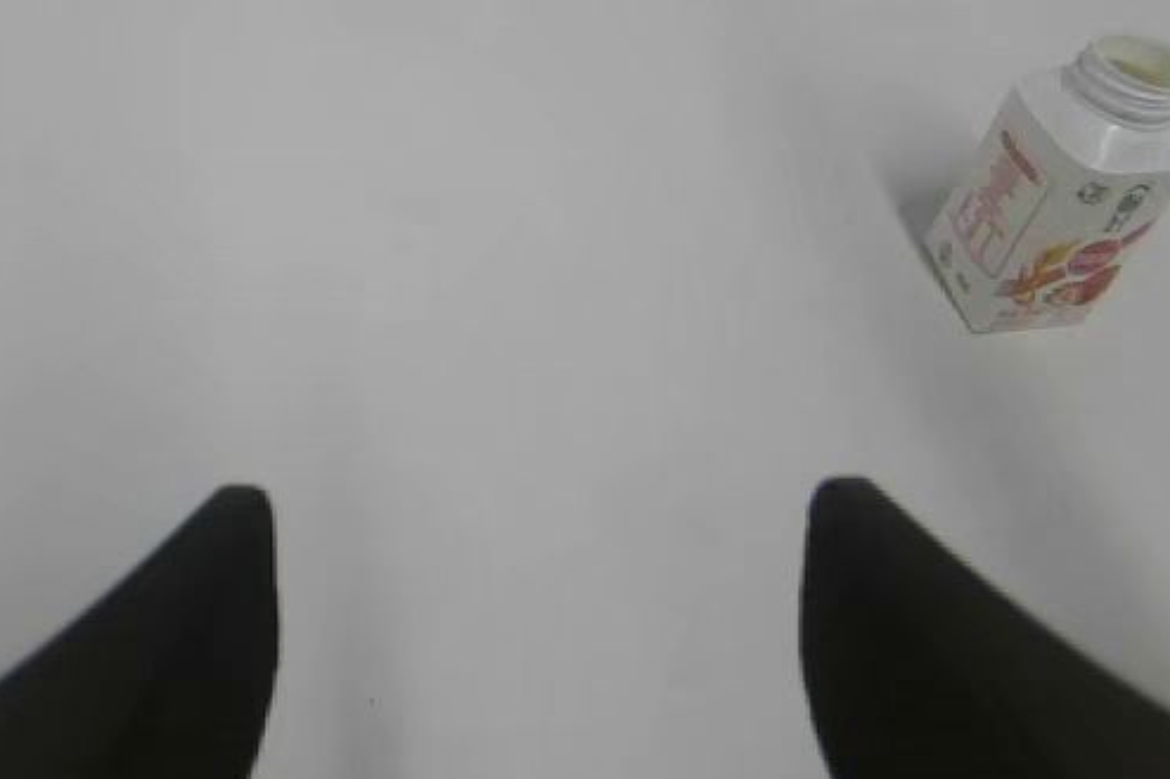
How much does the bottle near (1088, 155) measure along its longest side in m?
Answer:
0.125 meters.
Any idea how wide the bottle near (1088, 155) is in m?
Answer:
0.064 meters.
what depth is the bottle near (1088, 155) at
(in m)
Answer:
0.396 meters.
